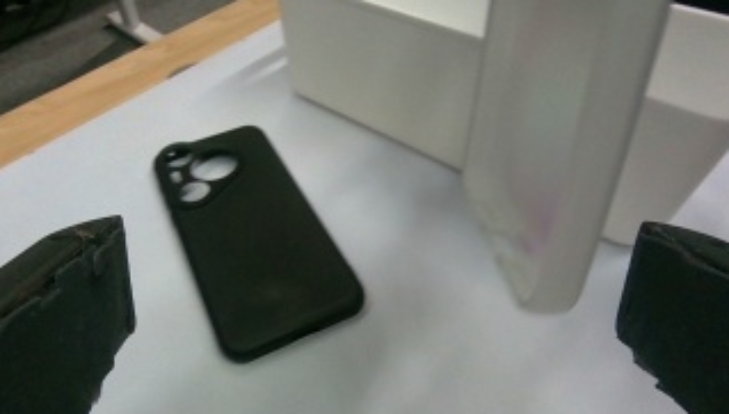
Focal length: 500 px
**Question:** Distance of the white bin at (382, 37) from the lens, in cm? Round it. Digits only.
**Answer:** 29

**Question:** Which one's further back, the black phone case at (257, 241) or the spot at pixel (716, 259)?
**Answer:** black phone case at (257, 241)

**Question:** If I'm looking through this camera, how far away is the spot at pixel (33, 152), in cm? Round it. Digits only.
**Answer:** 33

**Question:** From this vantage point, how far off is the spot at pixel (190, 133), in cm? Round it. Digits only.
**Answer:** 35

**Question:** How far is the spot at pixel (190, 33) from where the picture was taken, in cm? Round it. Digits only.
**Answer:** 49

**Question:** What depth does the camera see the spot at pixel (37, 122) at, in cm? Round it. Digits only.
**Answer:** 39

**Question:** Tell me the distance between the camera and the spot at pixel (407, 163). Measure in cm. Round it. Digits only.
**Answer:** 33

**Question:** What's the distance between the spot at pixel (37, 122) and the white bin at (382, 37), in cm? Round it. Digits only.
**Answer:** 30

